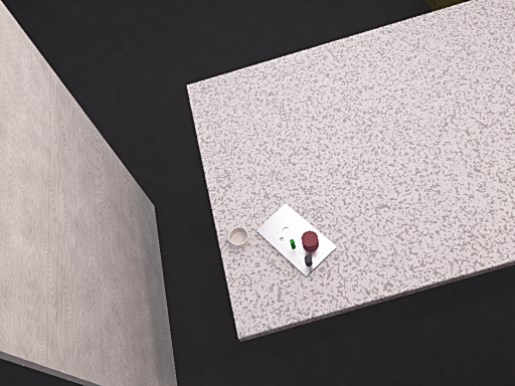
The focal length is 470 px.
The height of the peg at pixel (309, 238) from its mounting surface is 3.4 cm.
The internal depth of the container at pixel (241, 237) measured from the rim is 1.9 cm.
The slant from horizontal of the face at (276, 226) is 0°.
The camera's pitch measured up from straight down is 32°.
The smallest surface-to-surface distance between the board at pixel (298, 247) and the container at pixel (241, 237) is 2.1 cm.
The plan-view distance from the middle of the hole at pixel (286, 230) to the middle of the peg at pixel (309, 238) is 7.0 cm.
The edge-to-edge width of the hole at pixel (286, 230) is 1.9 cm.
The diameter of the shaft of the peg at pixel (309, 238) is 4.0 cm.
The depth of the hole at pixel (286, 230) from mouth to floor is 0.6 cm.
